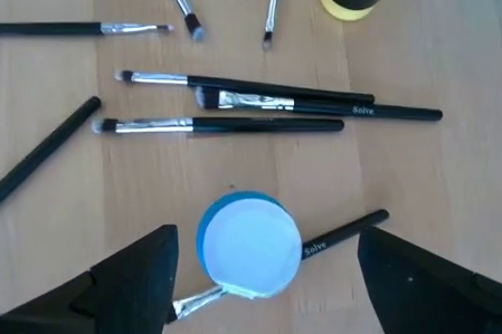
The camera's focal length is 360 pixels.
Suppose the gripper extends 4 cm forward. Do the fingertips end up beyond the point level with the brush at (331, 238)? Yes or no? no
Someone wants to drag the blue bottle at (248, 247) to the brush at (331, 238). Do they drag it right or left in the picture? right
If the gripper picked up the brush at (331, 238), would it bring it closer to the camera or farther from the camera to place it at the blue bottle at (248, 247)? closer
